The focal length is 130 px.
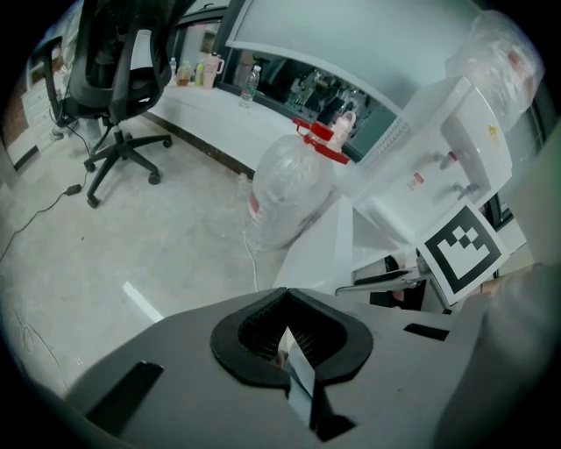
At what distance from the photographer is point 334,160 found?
0.910 feet

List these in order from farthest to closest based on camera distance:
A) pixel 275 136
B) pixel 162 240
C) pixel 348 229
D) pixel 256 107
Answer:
pixel 256 107, pixel 275 136, pixel 162 240, pixel 348 229

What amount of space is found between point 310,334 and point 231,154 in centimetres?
88.5

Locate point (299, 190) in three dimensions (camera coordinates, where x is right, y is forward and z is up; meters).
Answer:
(0.040, 0.319, 0.080)

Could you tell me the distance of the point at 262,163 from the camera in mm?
351

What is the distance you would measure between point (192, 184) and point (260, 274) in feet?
1.96

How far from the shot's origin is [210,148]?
29.58 inches

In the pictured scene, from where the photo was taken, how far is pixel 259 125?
56.7 centimetres

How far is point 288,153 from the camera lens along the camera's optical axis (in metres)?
0.30

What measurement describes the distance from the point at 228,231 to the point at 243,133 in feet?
1.73

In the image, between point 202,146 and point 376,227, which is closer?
point 376,227

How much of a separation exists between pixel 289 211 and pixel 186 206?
20.40 inches

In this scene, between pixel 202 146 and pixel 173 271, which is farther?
pixel 202 146

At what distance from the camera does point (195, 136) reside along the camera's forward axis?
730mm

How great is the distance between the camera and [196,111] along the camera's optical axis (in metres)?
0.61

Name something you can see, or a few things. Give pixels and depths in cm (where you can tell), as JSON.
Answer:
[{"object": "black office chair", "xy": [123, 79]}, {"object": "white water dispenser", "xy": [465, 123]}, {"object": "door", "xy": [329, 245], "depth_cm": 25.4}]

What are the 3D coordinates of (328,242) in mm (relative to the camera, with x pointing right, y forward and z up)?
(95, 267, -41)

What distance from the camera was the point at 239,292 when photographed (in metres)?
0.46
